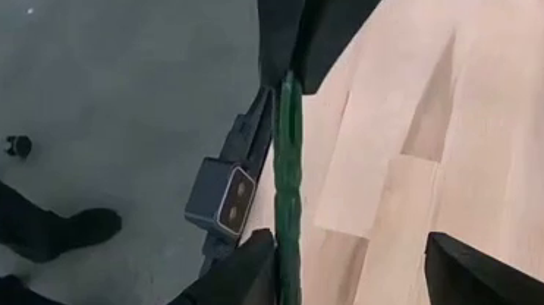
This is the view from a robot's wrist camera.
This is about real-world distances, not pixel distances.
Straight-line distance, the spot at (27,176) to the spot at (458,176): 1376 mm.
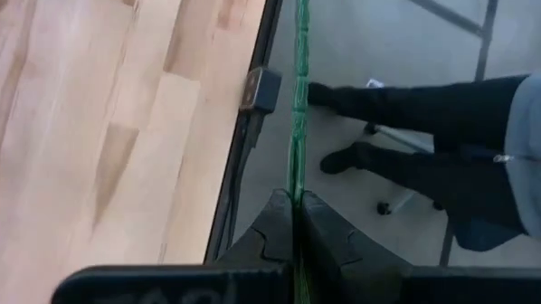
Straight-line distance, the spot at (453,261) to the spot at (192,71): 1949 mm.
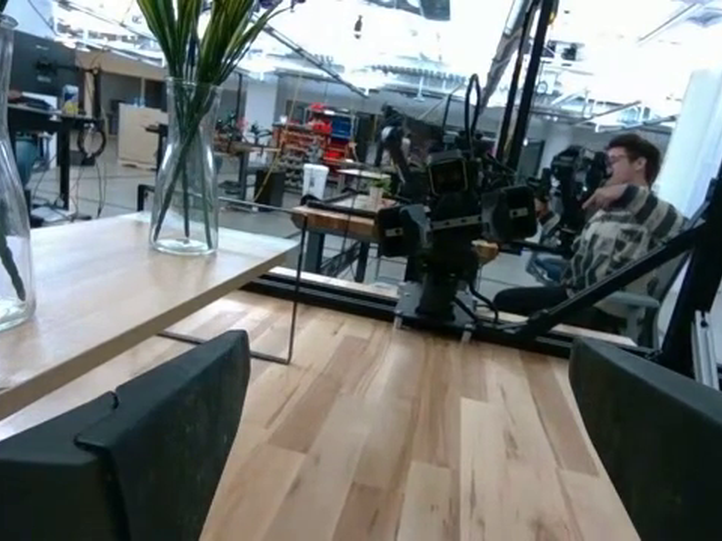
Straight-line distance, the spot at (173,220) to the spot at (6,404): 255 mm.
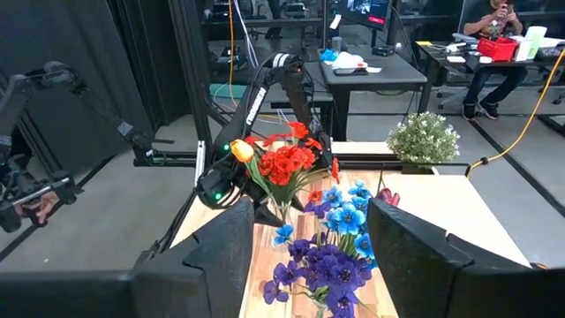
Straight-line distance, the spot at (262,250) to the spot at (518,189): 2235 mm.
